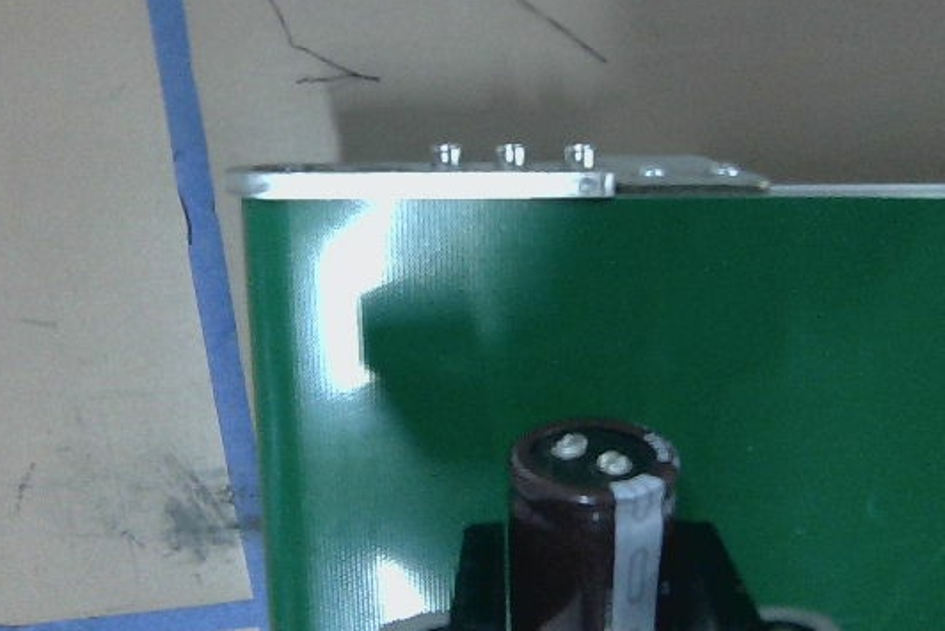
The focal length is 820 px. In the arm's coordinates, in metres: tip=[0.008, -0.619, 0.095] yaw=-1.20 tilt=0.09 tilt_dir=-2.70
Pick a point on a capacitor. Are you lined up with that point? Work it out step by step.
Capacitor: pixel (594, 560)
Where the gripper would land: (587, 573)
Error right in the image: about -0.001 m
Error up in the image: about 0.015 m
Image right, in the arm's axes = (cos(yaw), sin(yaw)) = (cos(-1.20), sin(-1.20)) = (0.362, -0.932)
Image up, in the arm's axes = (-sin(yaw), cos(yaw)) = (0.932, 0.362)
Move = error right * image right + error up * image up = -0.001 * (0.362, -0.932) + 0.015 * (0.932, 0.362) = (0.014, 0.006) m
Goal = tip + move = (0.008, -0.619) + (0.014, 0.006) = (0.022, -0.613) m
Distance to move = sqrt(0.014^2 + 0.006^2) = 0.015 m
Lined up (within 0.02 m)? 0.015 < 0.02, so yes
